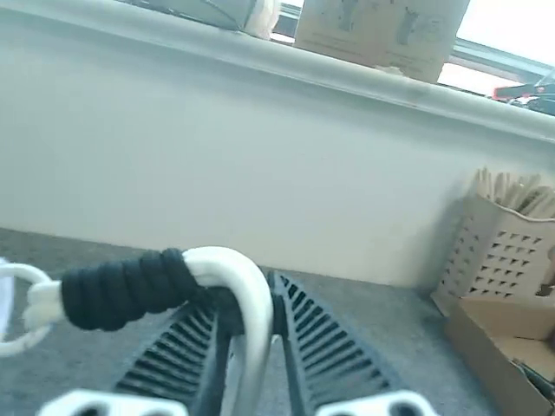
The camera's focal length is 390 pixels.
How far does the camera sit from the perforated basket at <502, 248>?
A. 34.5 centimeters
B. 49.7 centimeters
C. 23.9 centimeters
B. 49.7 centimeters
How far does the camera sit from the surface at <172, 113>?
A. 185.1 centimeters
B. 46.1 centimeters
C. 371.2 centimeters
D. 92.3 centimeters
B. 46.1 centimeters
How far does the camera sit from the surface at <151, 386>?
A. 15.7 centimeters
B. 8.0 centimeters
B. 8.0 centimeters
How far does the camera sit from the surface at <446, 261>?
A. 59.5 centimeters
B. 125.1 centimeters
A. 59.5 centimeters
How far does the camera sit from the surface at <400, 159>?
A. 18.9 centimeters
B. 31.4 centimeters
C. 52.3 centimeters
C. 52.3 centimeters
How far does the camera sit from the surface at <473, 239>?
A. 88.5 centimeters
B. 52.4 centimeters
B. 52.4 centimeters
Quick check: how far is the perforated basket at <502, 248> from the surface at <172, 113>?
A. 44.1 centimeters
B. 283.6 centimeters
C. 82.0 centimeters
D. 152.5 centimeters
A. 44.1 centimeters
